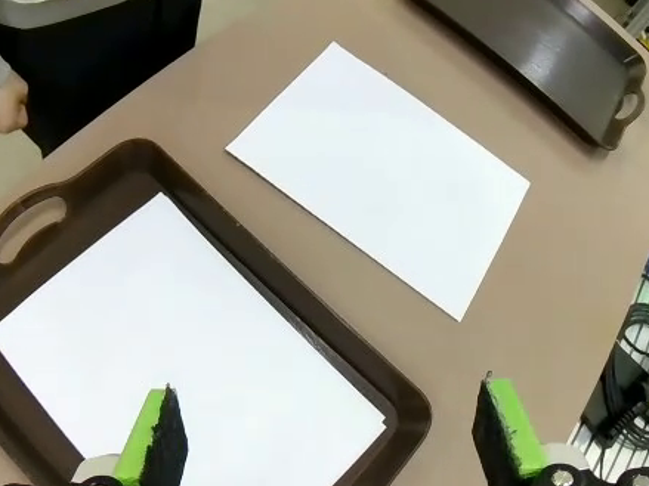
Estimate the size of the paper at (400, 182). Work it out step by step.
Actual span ≈ 29.6 cm
Opposite edges: (281, 95), (494, 251)
Apparent span = √((494 − 281)² + (251 − 95)²) = 264 px
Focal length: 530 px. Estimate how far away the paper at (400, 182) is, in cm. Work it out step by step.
Distance from the camera = focal length × actual span ÷ apparent span = 530 × 29.6 ÷ 264 = 59.4 cm
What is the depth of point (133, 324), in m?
0.446
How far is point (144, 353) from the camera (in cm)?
43.9
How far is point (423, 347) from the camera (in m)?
0.511
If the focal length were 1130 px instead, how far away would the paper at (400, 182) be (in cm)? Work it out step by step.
Distance from the camera = focal length × actual span ÷ apparent span = 1130 × 29.6 ÷ 264 = 126.7 cm
